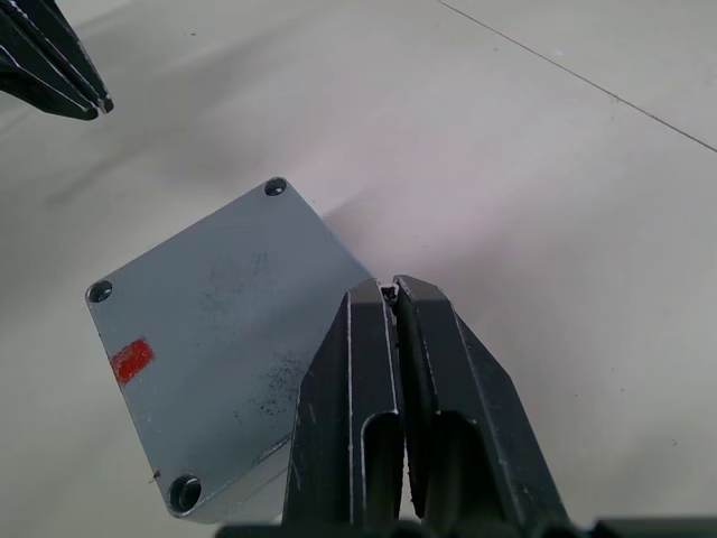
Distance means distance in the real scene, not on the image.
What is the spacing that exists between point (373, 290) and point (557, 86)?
0.19 m

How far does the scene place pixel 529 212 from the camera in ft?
0.60

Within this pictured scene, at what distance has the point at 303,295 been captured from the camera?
11.6cm

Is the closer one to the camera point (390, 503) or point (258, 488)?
point (390, 503)

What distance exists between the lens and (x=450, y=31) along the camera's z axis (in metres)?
0.26

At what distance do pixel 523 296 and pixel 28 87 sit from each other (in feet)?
0.60

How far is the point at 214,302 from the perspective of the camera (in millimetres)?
122

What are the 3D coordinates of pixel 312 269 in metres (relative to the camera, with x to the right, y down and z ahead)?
(-0.013, 0.001, 0.119)

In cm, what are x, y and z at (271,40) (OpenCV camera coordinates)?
(-5.8, -14.8, 28.7)

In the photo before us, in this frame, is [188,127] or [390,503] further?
[188,127]

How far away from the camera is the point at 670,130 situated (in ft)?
0.65

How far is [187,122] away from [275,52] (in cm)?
7.5

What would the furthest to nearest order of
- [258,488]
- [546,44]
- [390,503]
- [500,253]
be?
1. [546,44]
2. [500,253]
3. [258,488]
4. [390,503]

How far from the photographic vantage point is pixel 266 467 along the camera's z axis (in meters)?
0.10

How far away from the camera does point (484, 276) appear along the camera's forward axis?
0.17 meters

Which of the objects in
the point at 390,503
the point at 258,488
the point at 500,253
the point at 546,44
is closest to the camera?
the point at 390,503

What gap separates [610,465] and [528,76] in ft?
0.63

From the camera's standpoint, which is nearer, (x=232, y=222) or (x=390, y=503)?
(x=390, y=503)

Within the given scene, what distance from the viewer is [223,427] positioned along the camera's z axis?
0.10 m

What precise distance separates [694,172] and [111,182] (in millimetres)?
285

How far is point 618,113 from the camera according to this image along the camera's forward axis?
0.681 feet

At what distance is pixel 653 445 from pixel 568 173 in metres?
0.11

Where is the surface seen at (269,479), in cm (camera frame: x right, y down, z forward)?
(-2.1, 5.1, 10.3)
